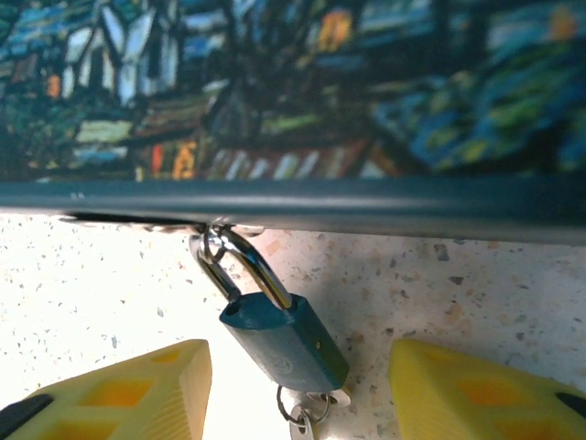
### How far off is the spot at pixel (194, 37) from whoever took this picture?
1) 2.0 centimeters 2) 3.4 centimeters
2

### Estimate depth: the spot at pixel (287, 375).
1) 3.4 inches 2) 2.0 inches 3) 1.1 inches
1

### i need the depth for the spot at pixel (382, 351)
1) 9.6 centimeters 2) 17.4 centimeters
1

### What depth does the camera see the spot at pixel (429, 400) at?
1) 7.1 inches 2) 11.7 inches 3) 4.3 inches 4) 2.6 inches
4

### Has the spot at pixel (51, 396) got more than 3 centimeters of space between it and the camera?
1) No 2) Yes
2

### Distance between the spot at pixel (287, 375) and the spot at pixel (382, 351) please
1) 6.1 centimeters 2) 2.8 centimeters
2

